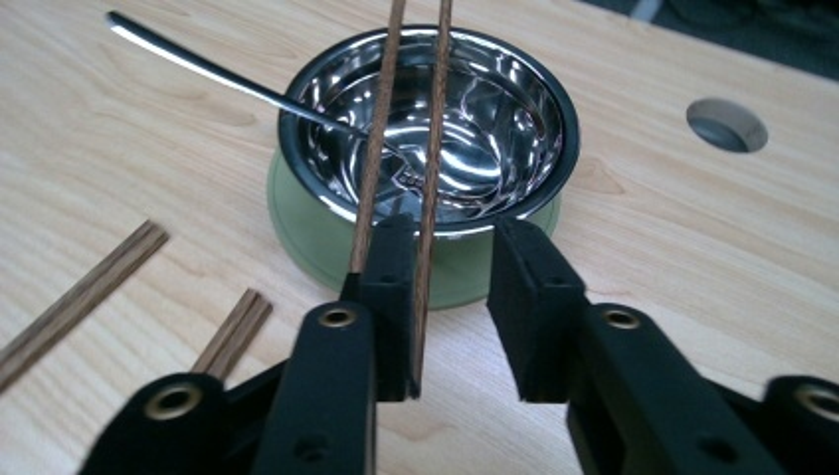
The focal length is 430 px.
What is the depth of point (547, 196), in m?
0.18
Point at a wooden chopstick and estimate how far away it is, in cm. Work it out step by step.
Location: (234, 335)
Edge pixels: (219, 328), (247, 347)
Apparent size = sqrt((247 - 219)^2 + (347 - 328)^2) = 34 px
Real size ≈ 1.6 cm
Distance = focal length * real size / apparent size = 430 * 1.6 / 34 = 20.2 cm
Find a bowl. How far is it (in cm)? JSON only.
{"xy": [511, 133], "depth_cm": 22.8}
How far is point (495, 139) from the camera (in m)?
0.23
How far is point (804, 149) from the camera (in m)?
0.27
